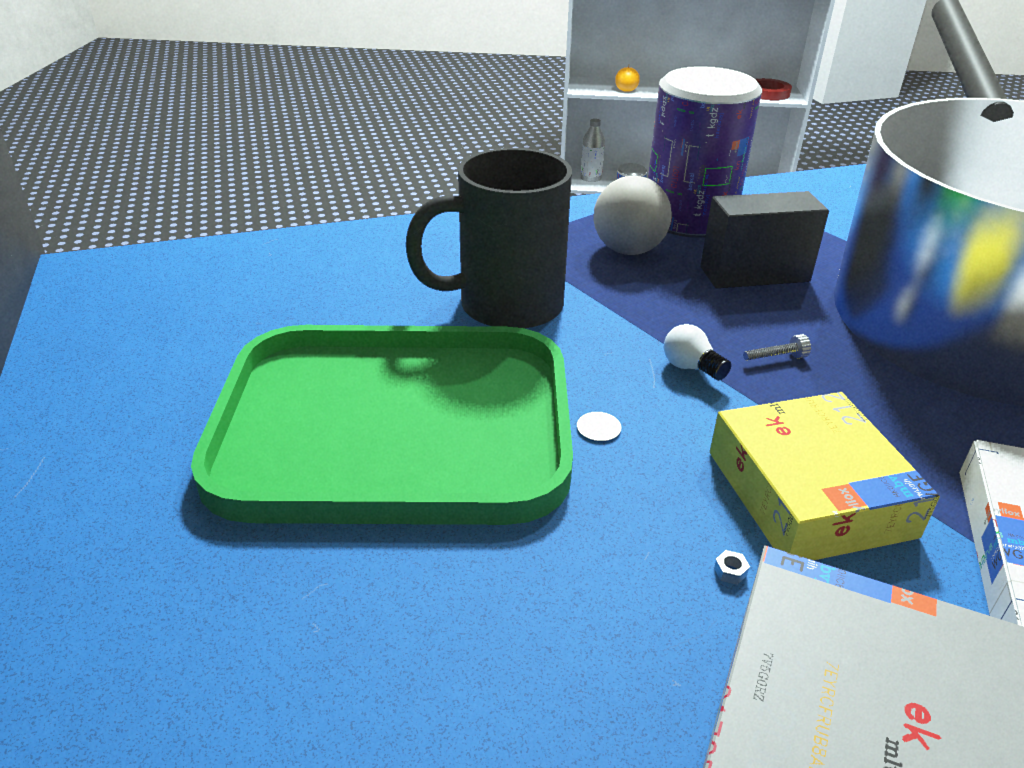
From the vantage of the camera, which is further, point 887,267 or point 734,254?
point 734,254

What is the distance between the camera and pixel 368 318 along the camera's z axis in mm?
548

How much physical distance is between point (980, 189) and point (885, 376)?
201 millimetres

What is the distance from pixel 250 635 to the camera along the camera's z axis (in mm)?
350

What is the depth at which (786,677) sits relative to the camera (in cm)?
27.1

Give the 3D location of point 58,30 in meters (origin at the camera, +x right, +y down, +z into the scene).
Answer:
(-1.804, -1.407, 3.315)

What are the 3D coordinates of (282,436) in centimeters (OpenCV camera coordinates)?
(-12.3, 2.8, 44.7)

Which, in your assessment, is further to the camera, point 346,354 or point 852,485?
point 346,354

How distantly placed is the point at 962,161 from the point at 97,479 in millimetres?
594

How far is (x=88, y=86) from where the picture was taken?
306.5 cm

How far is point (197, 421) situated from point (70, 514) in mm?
82

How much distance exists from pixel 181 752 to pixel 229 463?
0.512ft

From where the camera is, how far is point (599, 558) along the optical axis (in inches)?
15.22

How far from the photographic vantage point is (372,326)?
51.3 cm

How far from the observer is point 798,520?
14.46 inches

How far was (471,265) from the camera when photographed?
52.6 centimetres

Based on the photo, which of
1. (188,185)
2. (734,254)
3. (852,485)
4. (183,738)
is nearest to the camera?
(183,738)
